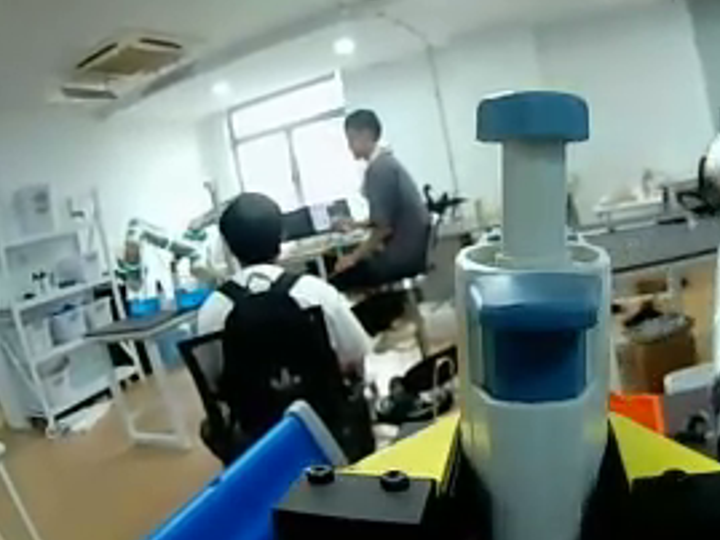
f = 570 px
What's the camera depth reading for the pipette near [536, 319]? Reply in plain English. Around 0.07 m.
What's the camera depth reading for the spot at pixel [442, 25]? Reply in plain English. Around 4.73 m.
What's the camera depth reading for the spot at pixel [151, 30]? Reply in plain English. Around 3.59 m.
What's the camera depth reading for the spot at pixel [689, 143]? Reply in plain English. Around 4.62 m.
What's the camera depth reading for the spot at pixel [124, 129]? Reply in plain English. Around 5.42 m.
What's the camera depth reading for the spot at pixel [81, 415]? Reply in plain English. Around 4.14 m.
